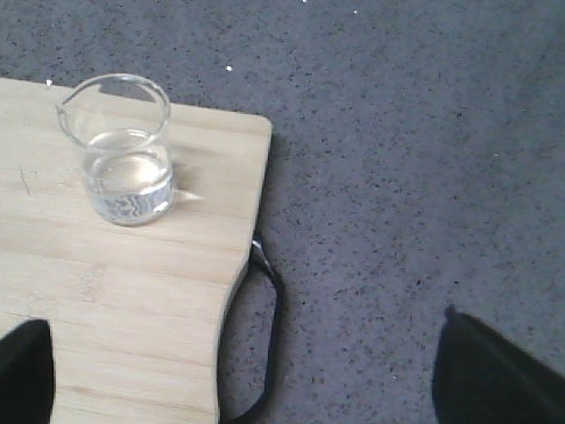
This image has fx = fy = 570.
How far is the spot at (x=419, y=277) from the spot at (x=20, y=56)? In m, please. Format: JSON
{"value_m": 0.299}
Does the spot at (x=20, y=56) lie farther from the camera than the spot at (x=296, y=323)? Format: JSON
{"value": true}
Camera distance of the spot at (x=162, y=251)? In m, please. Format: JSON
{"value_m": 0.280}
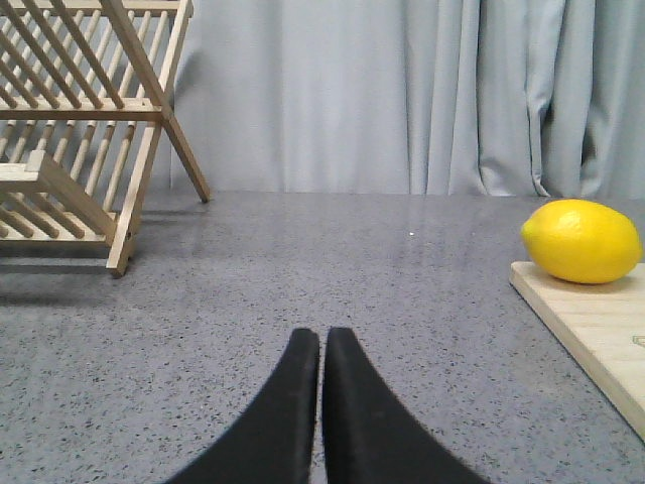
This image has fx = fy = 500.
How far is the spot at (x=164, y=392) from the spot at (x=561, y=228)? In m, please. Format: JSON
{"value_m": 0.298}
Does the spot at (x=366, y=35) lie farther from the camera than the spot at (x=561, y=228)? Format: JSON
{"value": true}
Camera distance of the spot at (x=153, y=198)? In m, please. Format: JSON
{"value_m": 0.739}
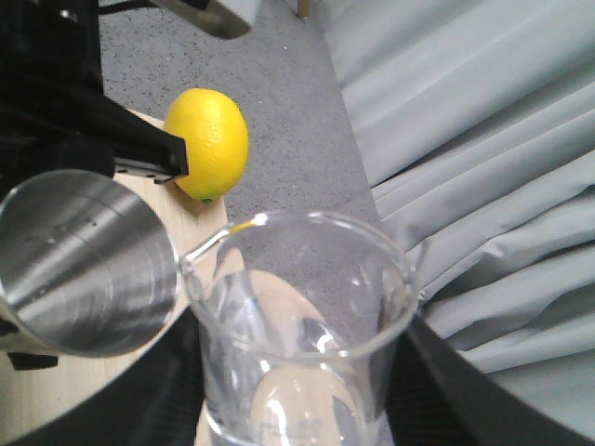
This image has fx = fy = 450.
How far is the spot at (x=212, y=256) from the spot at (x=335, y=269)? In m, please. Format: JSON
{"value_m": 0.032}
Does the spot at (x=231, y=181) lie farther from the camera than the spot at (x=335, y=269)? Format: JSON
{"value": true}
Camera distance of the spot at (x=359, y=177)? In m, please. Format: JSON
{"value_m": 0.685}
